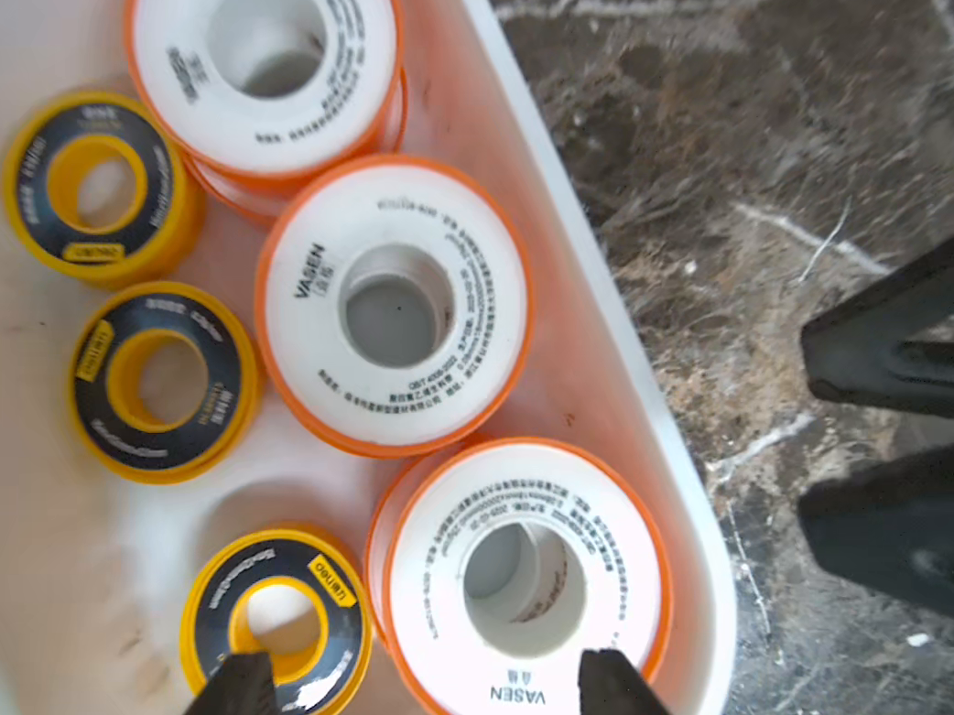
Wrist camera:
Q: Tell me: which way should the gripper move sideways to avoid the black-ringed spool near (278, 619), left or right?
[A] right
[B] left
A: [A] right
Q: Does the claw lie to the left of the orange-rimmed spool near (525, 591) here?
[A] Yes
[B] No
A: [A] Yes
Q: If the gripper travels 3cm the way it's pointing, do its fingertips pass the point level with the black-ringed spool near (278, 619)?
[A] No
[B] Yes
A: [A] No
